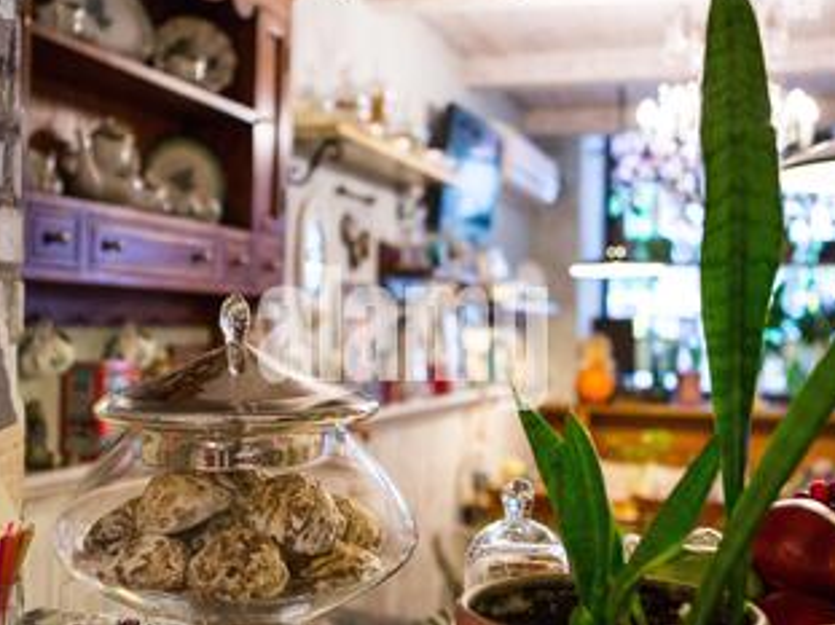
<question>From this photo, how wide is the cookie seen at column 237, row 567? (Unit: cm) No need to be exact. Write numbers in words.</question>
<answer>seven centimetres</answer>
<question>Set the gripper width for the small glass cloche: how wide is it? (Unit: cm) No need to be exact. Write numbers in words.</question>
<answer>nine centimetres</answer>
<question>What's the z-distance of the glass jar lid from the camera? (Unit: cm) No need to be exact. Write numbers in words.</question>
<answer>one hundred twenty-six centimetres</answer>
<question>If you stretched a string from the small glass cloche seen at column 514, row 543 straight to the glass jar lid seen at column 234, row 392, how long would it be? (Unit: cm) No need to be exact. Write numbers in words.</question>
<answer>twenty-seven centimetres</answer>
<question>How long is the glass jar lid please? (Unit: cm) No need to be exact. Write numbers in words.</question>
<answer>twenty centimetres</answer>
